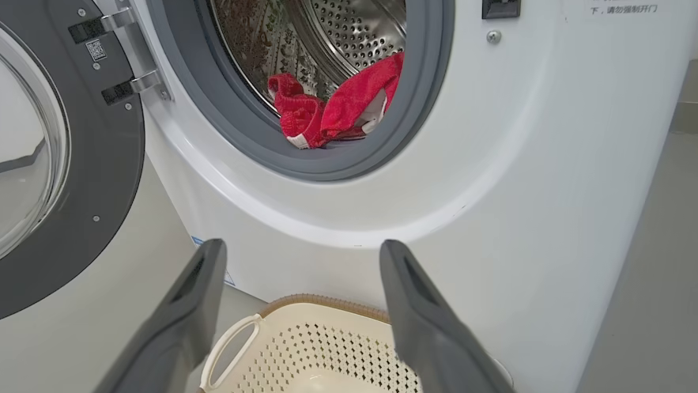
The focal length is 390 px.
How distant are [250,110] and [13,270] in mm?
345

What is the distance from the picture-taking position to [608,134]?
0.829ft

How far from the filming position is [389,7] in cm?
63.4

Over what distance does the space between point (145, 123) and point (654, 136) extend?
495 millimetres

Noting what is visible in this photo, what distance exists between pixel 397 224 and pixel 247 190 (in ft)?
0.70

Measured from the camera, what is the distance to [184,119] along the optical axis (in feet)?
1.60

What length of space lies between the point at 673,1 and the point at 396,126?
184 millimetres

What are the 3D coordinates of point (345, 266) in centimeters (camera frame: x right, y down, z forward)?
(-0.6, 8.4, 47.2)

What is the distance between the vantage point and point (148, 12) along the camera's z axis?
404mm

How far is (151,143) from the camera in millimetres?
534

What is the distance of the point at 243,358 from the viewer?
0.47 metres

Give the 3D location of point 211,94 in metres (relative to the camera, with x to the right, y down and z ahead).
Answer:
(-0.166, -0.123, 0.447)

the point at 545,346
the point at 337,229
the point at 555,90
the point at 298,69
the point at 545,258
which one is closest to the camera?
the point at 555,90

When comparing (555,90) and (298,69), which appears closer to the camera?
(555,90)

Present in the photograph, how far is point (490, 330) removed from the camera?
41.0 centimetres

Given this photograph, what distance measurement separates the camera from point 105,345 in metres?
0.63

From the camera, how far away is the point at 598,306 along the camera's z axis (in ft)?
1.08

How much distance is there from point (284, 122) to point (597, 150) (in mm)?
309

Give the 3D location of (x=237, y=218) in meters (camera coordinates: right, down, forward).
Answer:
(-0.157, 0.032, 0.529)

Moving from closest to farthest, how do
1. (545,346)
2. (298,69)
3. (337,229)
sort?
1. (545,346)
2. (337,229)
3. (298,69)

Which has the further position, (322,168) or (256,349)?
(256,349)

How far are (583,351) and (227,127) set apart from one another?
1.382 ft

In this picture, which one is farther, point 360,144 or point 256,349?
point 256,349
